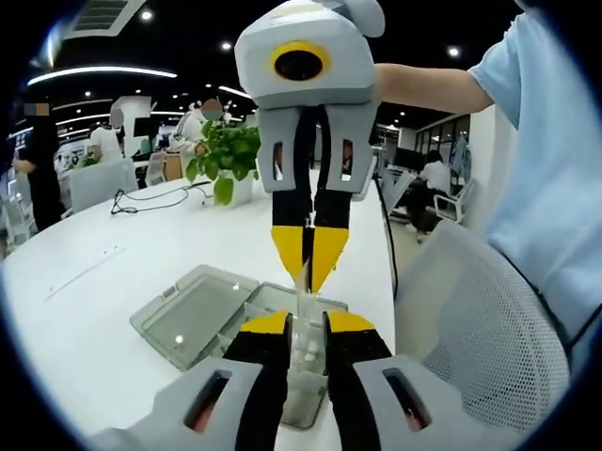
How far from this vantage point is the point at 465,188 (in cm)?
184.6

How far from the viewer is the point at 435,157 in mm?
2338

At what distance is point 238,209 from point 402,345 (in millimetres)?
584

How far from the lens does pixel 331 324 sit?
0.301 feet

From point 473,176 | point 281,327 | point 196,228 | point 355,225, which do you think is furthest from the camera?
point 473,176

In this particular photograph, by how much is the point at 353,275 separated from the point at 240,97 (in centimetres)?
539.2

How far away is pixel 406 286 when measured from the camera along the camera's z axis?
31.2 cm

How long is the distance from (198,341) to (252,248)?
0.264 m

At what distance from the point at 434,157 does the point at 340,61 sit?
3.089 m

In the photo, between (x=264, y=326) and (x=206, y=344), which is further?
(x=206, y=344)

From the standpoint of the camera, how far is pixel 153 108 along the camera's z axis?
10.419 feet

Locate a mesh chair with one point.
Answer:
[480,328]

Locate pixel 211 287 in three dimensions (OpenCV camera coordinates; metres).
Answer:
(-0.137, 0.090, 0.252)

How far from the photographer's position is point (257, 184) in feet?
3.277

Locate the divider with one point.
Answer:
(307, 304)

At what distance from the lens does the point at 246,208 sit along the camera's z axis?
648 millimetres

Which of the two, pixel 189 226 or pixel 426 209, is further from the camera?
pixel 426 209

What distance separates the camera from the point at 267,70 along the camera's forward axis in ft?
0.247

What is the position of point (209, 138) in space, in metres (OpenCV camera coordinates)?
(-0.334, -0.295, 0.580)
